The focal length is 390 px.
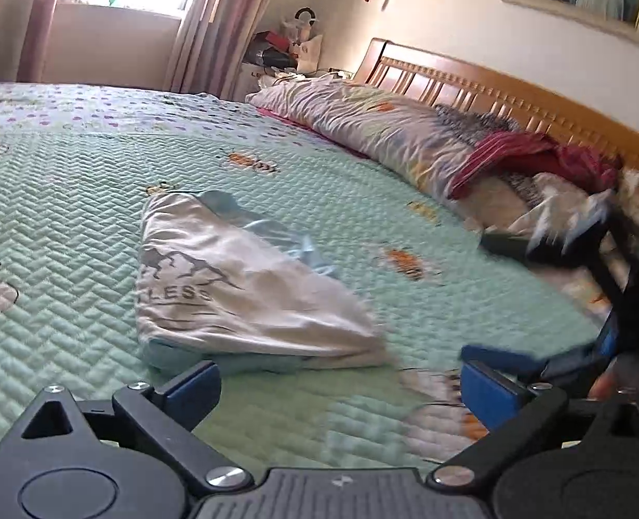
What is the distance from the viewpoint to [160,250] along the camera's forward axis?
0.33 metres

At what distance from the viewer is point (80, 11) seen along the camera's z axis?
152.5 cm

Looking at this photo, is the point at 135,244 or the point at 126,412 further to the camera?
the point at 135,244

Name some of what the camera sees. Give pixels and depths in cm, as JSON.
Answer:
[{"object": "green quilted bed", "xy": [51, 225], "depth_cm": 36.0}]

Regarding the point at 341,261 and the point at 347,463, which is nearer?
the point at 347,463

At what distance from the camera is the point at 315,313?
33.7 cm

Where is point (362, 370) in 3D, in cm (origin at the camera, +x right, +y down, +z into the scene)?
(3.6, 9.5, 31.9)

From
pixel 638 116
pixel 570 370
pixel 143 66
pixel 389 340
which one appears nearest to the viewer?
pixel 570 370

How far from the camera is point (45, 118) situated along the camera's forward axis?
0.71m

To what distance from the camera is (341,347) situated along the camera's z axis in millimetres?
318

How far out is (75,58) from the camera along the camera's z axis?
5.404 feet

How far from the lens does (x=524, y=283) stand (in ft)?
2.22

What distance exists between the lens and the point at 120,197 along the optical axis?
1.547 feet

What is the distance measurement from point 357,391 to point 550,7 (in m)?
1.80

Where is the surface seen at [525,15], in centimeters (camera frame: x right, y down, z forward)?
(89.7, -110.7, 129.9)

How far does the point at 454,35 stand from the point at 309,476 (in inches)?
78.50

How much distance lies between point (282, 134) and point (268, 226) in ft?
2.70

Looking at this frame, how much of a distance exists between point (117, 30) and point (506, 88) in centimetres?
206.4
